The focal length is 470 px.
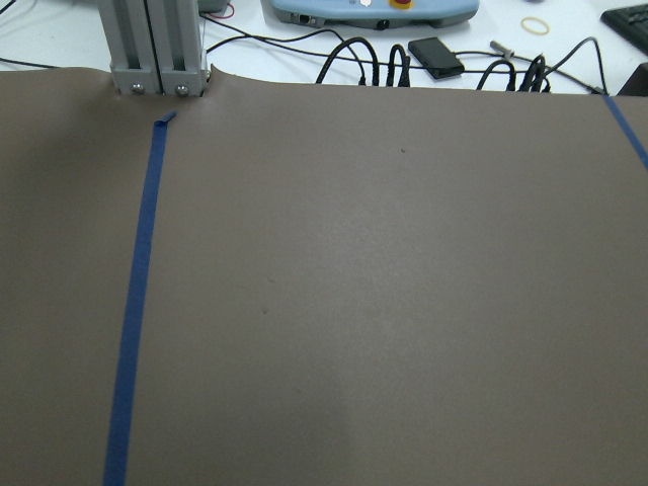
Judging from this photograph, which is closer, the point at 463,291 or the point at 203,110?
the point at 463,291

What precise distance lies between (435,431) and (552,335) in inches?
4.01

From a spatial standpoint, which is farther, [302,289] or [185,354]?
[302,289]

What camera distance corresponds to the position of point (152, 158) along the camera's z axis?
0.332m

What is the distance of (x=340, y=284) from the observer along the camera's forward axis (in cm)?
29.4

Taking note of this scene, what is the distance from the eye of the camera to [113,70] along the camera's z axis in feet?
1.118

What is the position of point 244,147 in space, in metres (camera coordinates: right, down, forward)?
(-0.060, -0.070, 0.350)

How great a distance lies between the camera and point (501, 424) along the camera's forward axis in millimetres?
255

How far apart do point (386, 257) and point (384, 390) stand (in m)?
0.088

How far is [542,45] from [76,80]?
0.626 metres

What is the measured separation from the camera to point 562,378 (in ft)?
0.904

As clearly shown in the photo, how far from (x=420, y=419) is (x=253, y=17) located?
574 mm

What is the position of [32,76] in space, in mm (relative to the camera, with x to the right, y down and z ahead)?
(-227, -128, 362)

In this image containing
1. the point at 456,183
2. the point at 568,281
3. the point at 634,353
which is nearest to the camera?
the point at 634,353

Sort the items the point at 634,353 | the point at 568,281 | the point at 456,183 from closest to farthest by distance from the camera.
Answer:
the point at 634,353 → the point at 568,281 → the point at 456,183

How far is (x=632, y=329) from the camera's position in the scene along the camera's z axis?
0.986ft

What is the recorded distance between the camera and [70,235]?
0.289m

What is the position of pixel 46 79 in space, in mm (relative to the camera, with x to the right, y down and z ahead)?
(-216, -126, 362)

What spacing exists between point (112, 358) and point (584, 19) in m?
0.836

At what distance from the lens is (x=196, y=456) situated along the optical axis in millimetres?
228

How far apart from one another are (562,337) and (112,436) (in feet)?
0.857

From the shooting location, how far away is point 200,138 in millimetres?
349

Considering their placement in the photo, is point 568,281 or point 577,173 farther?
point 577,173
